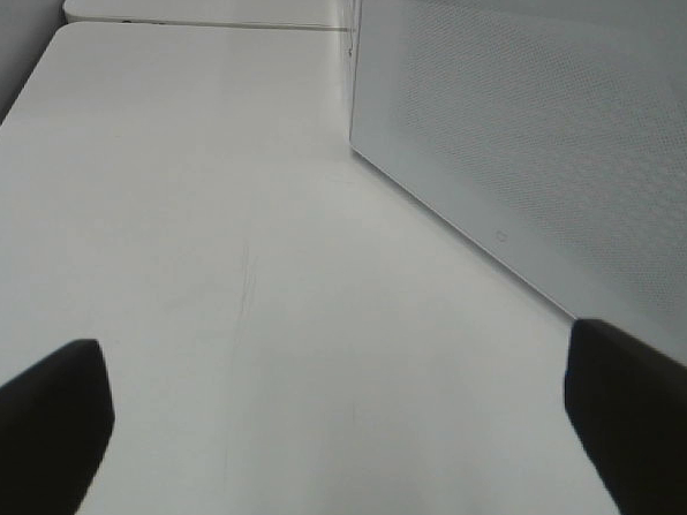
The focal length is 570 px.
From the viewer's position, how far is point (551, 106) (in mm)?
352

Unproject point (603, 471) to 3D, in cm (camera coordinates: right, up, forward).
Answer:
(4.9, -4.1, 11.1)

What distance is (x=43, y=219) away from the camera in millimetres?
475

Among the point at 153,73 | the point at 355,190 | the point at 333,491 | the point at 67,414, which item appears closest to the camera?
the point at 67,414

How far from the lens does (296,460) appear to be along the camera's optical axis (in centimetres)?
35.7

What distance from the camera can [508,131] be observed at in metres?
0.387

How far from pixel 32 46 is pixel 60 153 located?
210mm

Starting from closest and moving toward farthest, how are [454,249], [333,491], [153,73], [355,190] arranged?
[333,491], [454,249], [355,190], [153,73]

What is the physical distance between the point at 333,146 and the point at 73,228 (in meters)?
0.242

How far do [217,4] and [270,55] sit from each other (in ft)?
0.455

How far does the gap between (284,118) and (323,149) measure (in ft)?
0.207

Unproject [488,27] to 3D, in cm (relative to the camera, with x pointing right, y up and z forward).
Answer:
(9.2, 14.7, 35.8)

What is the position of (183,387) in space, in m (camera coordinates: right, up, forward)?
(-0.106, -0.086, 0.384)

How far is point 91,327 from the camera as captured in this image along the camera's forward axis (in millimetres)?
411

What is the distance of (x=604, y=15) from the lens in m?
0.301

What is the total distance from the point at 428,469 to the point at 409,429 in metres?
0.026

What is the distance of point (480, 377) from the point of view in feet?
1.305

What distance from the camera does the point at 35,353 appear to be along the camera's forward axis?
0.397 metres

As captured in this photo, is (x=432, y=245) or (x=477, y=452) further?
(x=432, y=245)

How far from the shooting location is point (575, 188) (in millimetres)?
369

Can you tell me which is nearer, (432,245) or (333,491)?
(333,491)

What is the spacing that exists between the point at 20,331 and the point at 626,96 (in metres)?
0.419
